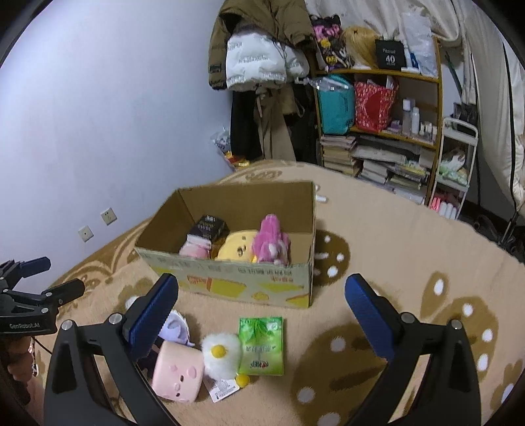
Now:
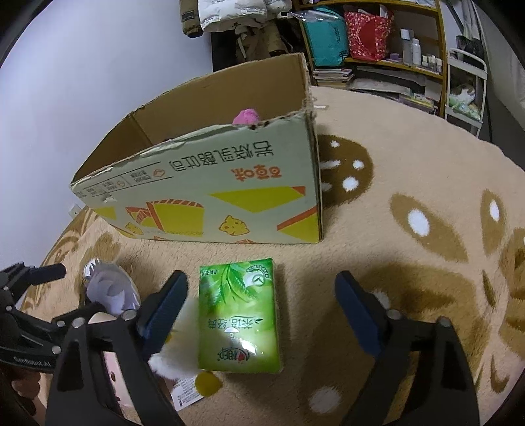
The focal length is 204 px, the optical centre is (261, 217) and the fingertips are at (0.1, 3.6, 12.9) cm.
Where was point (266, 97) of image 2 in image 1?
[285, 206]
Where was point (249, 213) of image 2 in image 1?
[272, 292]
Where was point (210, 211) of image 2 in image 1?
[250, 289]
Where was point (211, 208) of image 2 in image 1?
[251, 287]
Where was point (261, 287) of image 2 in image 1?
[276, 331]
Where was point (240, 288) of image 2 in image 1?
[265, 331]
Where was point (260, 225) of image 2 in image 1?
[276, 298]
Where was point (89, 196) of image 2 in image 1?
[156, 260]
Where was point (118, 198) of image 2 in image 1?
[185, 269]
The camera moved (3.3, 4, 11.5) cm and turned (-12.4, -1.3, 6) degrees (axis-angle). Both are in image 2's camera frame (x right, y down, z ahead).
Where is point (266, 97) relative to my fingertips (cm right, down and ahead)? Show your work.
Match in image 1: (285, 206)
Lens distortion: too large to triangulate
Estimated depth ≈ 19.1 cm
Right of the camera ≈ 0.5 cm
Down from the camera ≈ -12.9 cm
From the fingertips = (right, down, depth) − fingertips = (0.5, -12.9, 19.1) − (0.1, 3.6, 12.9) = (0.4, -16.5, 6.2) cm
Between the fingers? no
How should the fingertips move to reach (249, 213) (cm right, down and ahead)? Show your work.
Match in image 1: (272, 292)
Lens distortion: small
With the camera's turn undone = (272, 292) rotated by (12.4, 1.3, -6) degrees = (281, 243)
Disparity in x = 281 − 249 = 32 px
Pixels from centre = 281 − 261 = 20 px
Depth = (focal length × move right − pixels from centre × move ahead) ÷ disparity = (204 × 3.3 − 20 × 11.5) ÷ 32 = (673.2 − 230) ÷ 32 = 443.2 ÷ 32 = 13.8 cm
Right of the camera = (x − centre x) × depth ÷ focal length = (249 − 261) × 13.8 ÷ 204 = -0.8 cm
Down from the camera = (y − centre y) × depth ÷ focal length = (213 − 217) × 13.8 ÷ 204 = -0.3 cm
From the fingertips = (right, down, depth) − fingertips = (-0.8, -0.3, 13.8) − (0.1, 3.6, 12.9) = (-0.9, -3.9, 0.9) cm
Between the fingers? no
